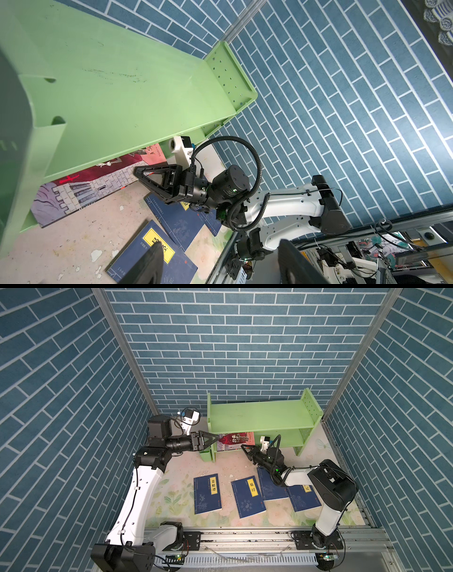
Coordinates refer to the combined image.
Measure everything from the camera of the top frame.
### What lateral offset separates the red-and-grey book at <98, 187> from the gripper's fingertips?
(A) 8 inches left
(B) 8 inches right
(A) 8 inches left

### Ignoring left-right and up-down, how far ahead of the fingers along the gripper's pointing direction is the red-and-grey book at <98, 187>?
(A) 6 inches
(B) 10 inches
(A) 6 inches

